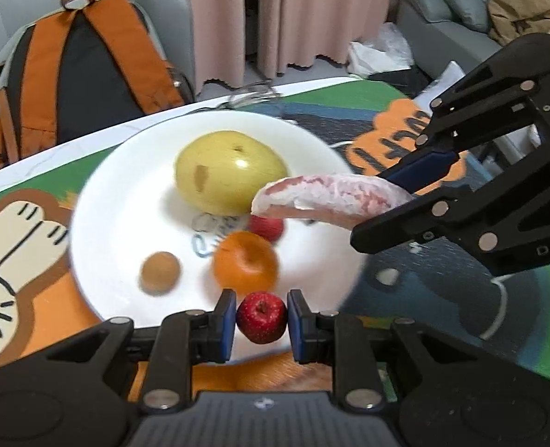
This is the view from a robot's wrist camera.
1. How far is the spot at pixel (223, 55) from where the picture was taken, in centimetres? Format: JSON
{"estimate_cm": 146.8}
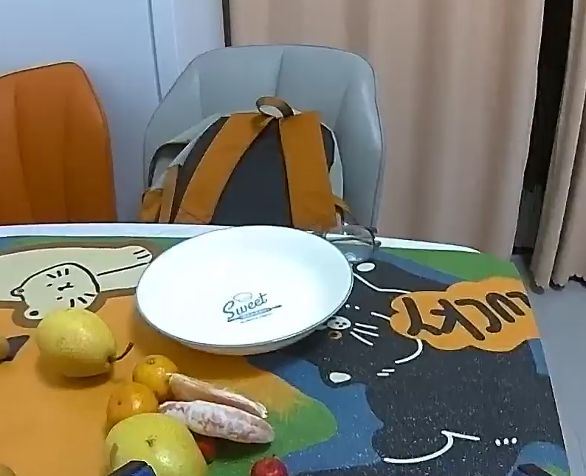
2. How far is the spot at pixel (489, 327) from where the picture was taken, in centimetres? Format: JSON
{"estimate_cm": 50.7}
